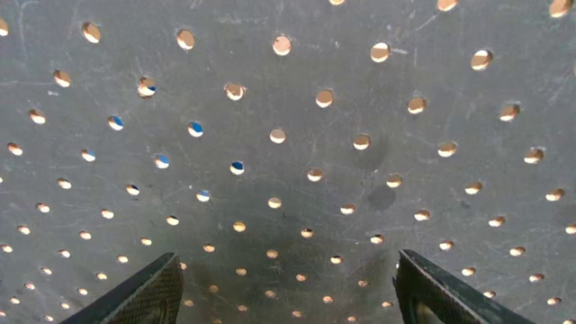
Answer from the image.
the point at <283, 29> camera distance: 7.6cm
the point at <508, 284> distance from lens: 11.9cm
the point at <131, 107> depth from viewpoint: 9.0cm
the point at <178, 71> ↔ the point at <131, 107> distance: 2.0cm
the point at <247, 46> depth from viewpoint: 8.0cm
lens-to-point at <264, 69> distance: 8.2cm
